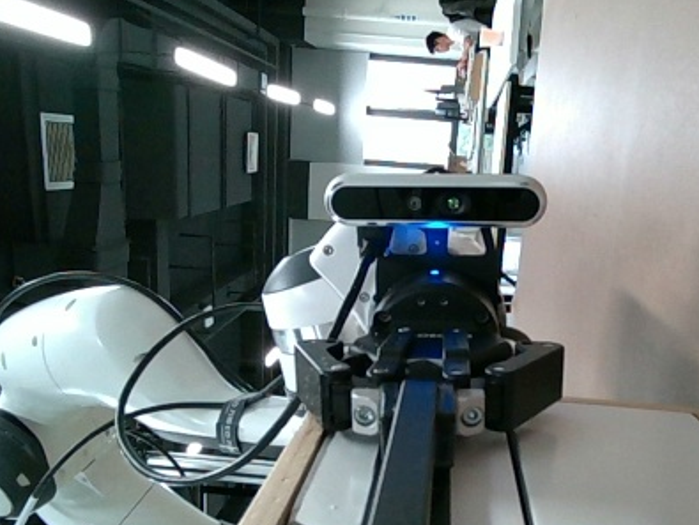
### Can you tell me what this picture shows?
A white robot arm with a black gripper and a silver-edged camera device faces the viewer in a room with dark walls or ceiling, with a person near the windows in the background.

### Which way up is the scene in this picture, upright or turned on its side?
Turned on its side

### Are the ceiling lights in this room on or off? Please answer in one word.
On

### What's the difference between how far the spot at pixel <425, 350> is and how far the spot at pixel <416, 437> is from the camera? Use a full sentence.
Seen from the camera, the spot at pixel <425, 350> lies further off than the spot at pixel <416, 437> by about 88 mm.

